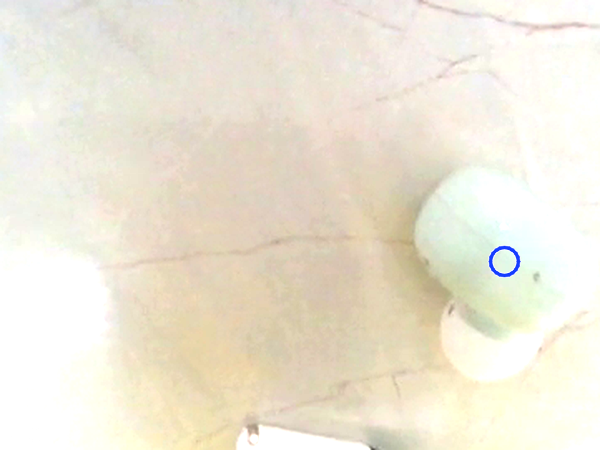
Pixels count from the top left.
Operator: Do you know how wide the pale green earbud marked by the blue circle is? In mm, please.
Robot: Roughly 20 mm.
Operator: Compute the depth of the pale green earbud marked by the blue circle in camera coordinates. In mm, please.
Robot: Roughly 73 mm.
